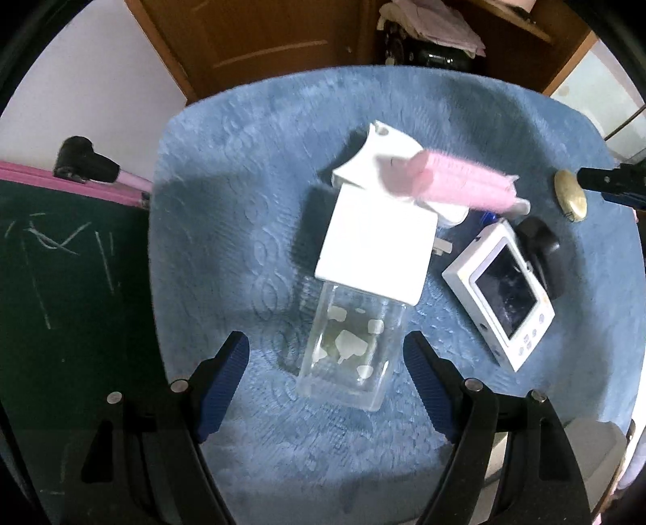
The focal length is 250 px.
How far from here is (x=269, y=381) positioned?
139mm

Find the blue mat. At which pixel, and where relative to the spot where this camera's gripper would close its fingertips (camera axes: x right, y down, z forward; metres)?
(226,170), offset (-0.069, -0.106, 0.028)

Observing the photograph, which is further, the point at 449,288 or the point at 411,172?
the point at 449,288

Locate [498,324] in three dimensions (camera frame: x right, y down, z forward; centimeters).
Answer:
(10.5, 3.3, 12.0)

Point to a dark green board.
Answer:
(61, 283)

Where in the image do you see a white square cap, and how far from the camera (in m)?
(376, 250), 0.121 m

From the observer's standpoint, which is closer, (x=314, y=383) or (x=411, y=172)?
(x=411, y=172)

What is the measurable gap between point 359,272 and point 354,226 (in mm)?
23

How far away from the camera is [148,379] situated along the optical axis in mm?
234

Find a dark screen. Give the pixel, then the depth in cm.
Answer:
[505, 295], 12.1 cm

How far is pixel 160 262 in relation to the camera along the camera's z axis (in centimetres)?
15.1

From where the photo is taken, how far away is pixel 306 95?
16.6 centimetres

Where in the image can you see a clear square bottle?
(347, 347)

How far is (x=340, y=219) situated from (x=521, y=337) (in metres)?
0.139

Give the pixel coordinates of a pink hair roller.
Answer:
(456, 182)

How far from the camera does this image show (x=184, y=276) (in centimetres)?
14.9

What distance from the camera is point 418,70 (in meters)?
0.170

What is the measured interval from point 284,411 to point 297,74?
10.44 inches

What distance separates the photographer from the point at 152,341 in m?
0.258

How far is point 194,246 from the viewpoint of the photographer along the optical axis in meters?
0.151

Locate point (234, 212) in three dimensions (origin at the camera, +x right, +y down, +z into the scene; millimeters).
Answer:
(-59, -38, 153)

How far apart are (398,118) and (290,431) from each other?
0.236 meters
